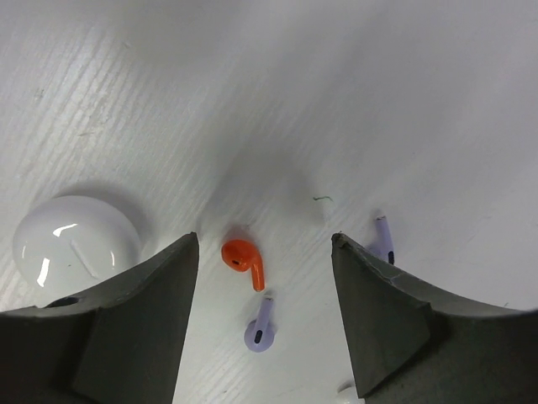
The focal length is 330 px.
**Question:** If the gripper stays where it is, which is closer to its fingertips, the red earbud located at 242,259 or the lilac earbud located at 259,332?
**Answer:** red earbud

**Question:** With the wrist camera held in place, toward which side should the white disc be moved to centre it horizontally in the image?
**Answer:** right

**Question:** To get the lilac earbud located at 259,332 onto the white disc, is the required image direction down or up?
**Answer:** up

